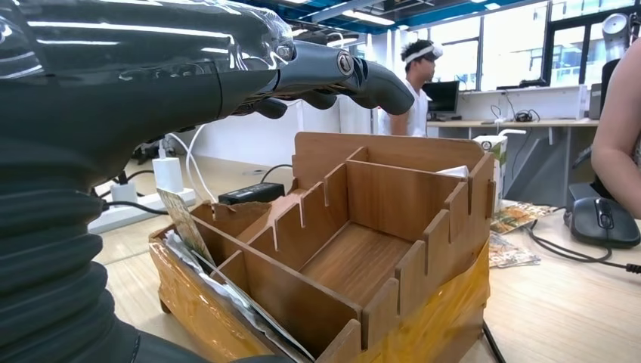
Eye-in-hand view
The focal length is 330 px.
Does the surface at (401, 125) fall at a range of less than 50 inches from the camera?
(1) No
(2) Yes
1
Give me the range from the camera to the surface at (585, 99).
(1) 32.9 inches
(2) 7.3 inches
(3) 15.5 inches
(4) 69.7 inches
4
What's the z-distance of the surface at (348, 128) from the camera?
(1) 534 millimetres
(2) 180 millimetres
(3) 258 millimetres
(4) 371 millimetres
1
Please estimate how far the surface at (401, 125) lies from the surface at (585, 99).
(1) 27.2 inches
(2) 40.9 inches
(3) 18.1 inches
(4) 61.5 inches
2
